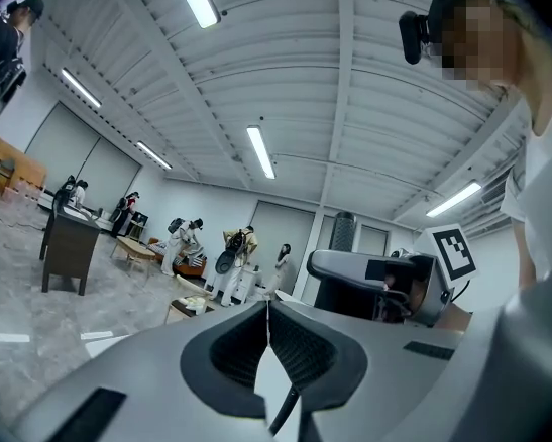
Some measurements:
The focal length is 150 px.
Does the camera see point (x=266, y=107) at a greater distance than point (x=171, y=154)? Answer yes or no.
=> No
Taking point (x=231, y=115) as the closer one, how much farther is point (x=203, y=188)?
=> 2.4 m
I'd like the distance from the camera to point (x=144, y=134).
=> 2.8 m
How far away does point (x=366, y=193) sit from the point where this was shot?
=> 2.9 m
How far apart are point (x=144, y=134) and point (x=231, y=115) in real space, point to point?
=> 2.8 m
